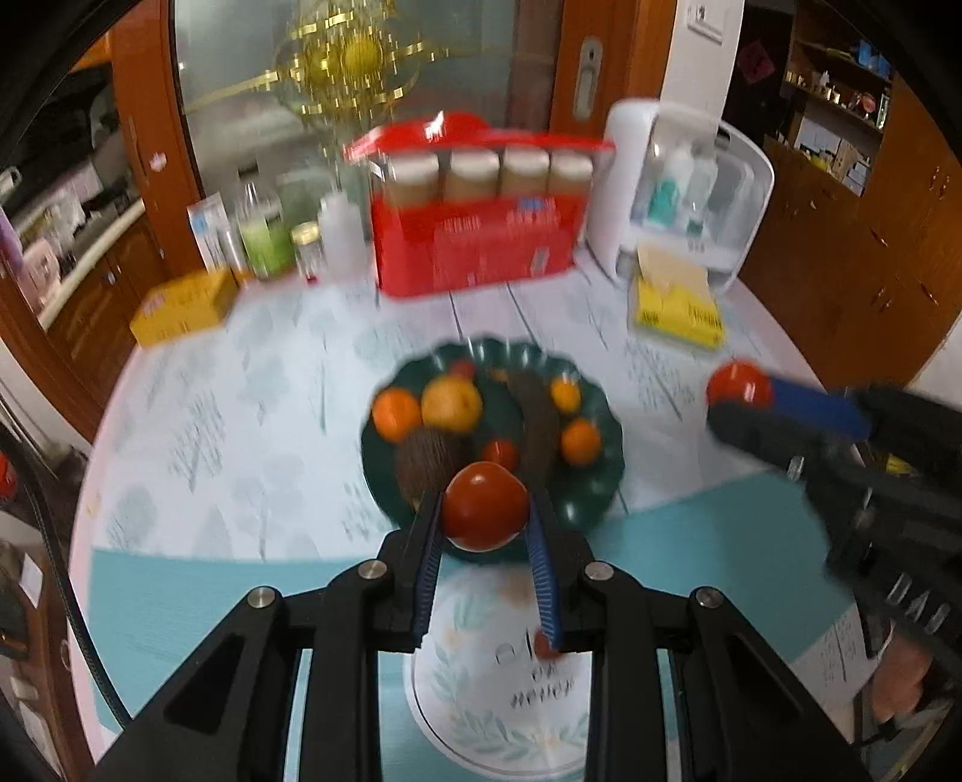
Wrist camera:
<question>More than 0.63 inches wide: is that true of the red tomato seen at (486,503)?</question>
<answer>Yes.</answer>
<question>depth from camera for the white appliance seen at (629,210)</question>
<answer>16 inches.</answer>
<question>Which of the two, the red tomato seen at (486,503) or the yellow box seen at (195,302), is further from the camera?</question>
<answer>The yellow box.</answer>
